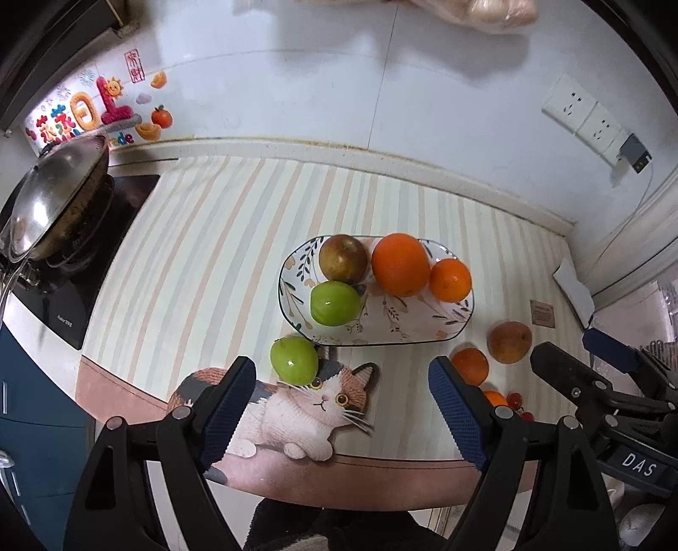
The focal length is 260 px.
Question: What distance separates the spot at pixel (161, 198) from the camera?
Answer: I'd estimate 413 millimeters.

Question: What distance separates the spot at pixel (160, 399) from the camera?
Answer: I'd estimate 277 millimeters.

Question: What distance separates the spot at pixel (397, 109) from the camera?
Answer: I'd estimate 348 millimeters.

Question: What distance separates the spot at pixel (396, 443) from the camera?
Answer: I'd estimate 288 millimeters.

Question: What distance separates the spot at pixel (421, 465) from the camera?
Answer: I'd estimate 274 millimeters.

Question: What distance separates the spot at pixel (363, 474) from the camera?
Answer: I'd estimate 267 millimeters.

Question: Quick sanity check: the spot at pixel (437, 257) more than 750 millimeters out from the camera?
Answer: No

